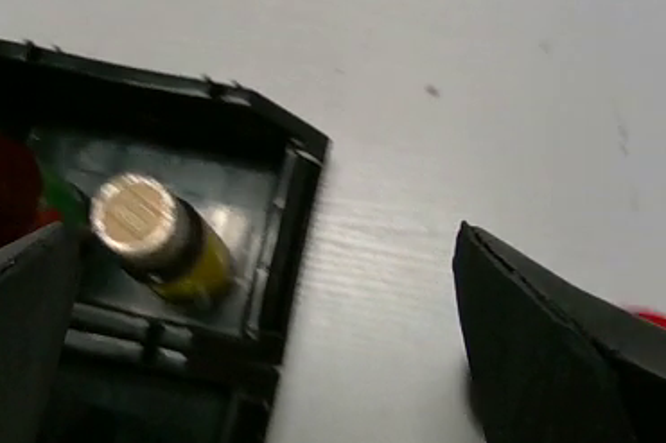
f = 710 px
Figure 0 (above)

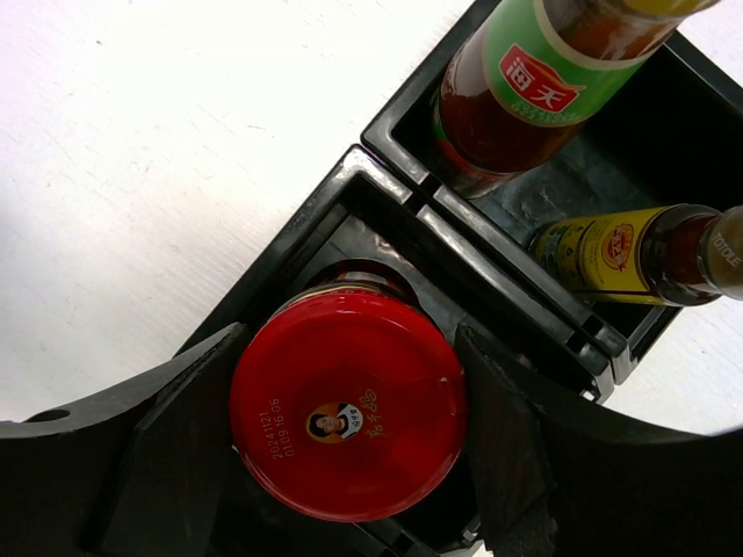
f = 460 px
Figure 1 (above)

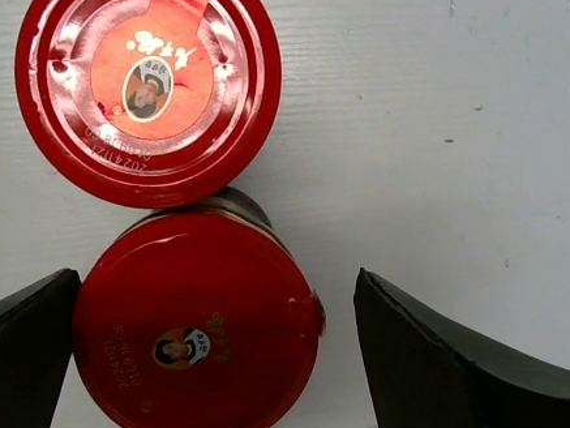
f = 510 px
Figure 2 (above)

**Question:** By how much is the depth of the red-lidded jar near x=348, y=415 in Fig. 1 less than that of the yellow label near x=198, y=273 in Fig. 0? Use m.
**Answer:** 0.173

